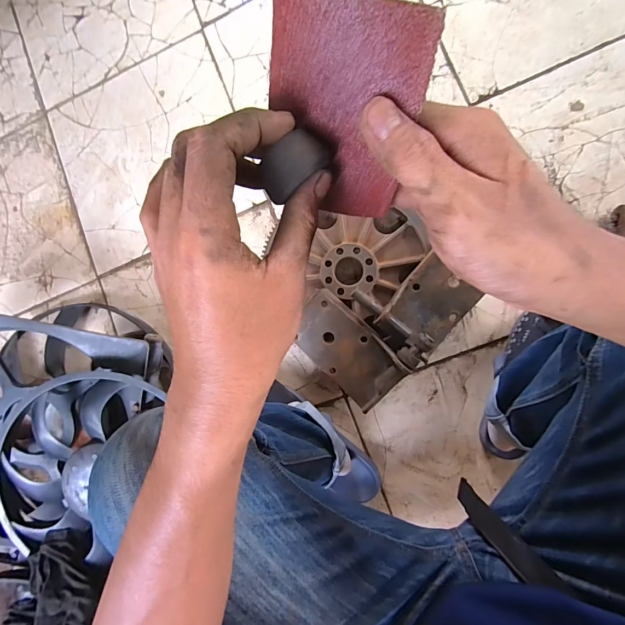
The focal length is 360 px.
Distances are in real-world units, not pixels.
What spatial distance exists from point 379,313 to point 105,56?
0.803 meters

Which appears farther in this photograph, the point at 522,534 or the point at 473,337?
the point at 473,337

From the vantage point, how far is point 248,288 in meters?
0.146

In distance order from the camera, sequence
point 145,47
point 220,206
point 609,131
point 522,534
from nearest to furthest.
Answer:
point 220,206 → point 522,534 → point 609,131 → point 145,47

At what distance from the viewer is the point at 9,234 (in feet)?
2.516

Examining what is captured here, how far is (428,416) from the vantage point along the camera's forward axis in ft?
2.145

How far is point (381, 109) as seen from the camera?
0.463 ft

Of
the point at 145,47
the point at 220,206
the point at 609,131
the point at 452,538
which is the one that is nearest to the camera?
the point at 220,206

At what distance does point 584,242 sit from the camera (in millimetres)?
143

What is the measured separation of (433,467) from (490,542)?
0.292 metres

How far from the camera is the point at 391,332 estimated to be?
0.586 metres

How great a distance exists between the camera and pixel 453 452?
64.8cm

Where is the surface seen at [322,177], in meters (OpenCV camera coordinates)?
(0.004, -0.064, 0.168)

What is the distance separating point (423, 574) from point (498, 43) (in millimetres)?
802

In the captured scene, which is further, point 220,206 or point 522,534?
point 522,534

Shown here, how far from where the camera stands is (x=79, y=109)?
0.747m

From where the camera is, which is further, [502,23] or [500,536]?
[502,23]

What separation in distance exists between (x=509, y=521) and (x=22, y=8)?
129.6cm

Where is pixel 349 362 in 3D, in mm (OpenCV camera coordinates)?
(61, 83, 615)

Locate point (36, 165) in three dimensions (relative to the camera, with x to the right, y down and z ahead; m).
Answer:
(-0.619, -0.331, 0.762)

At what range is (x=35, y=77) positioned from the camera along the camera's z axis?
2.496ft

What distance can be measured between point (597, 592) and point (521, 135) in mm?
634

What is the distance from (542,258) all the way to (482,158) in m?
0.044
